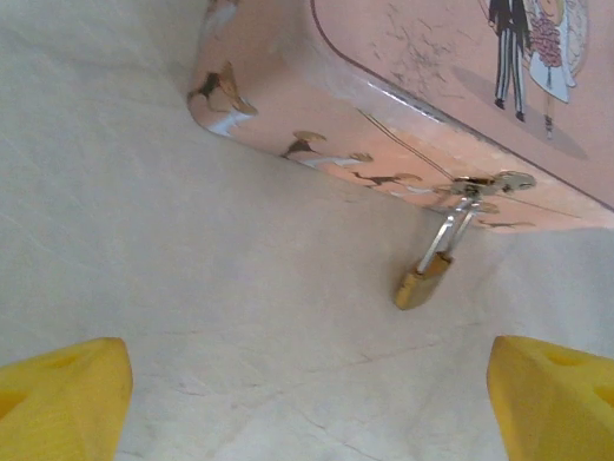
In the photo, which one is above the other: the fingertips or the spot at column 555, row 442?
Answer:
the fingertips
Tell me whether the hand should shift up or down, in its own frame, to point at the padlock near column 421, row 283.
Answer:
down
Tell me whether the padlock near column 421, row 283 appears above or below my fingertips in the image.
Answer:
above
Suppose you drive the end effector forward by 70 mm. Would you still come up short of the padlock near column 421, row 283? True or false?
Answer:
true
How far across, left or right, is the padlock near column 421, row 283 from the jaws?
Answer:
right: 58 mm
